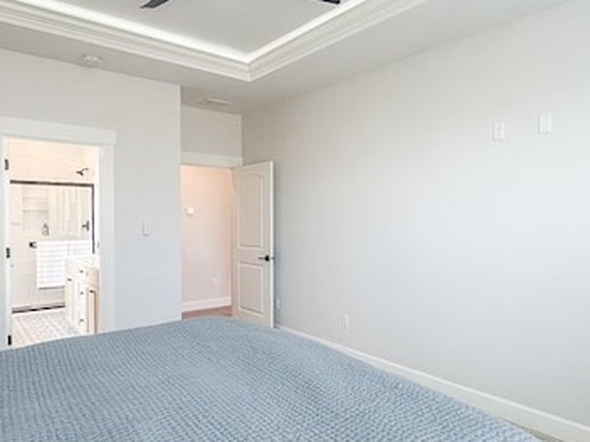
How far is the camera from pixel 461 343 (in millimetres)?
3071

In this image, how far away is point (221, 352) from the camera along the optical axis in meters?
1.95

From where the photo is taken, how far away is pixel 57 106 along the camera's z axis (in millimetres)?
3959

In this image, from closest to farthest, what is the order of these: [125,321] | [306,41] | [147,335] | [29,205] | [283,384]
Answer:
[283,384], [147,335], [306,41], [125,321], [29,205]

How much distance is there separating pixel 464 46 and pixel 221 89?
2.39 m

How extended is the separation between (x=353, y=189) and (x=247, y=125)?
199 cm

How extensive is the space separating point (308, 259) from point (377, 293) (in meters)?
0.99

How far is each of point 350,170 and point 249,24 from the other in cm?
140

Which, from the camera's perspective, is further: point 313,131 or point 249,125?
point 249,125

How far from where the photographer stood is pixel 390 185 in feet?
11.9

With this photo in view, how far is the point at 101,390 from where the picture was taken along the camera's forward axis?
62.3 inches

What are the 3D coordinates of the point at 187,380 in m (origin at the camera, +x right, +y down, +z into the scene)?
(-0.37, 0.57, 1.63)

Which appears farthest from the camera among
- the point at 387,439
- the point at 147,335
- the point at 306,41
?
the point at 306,41

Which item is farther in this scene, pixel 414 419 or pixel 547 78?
pixel 547 78

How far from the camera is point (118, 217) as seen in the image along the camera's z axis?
13.6ft

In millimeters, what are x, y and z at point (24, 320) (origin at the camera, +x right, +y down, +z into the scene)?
(-3308, 1262, 6070)

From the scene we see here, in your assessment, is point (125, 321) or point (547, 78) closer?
point (547, 78)

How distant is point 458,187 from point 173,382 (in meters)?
2.30

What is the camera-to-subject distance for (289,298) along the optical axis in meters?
4.81

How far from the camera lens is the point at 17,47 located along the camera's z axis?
3.71 meters

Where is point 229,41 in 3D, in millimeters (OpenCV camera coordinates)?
(-489, -1427, 3821)

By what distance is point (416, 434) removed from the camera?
114 centimetres

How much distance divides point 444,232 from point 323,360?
1802mm
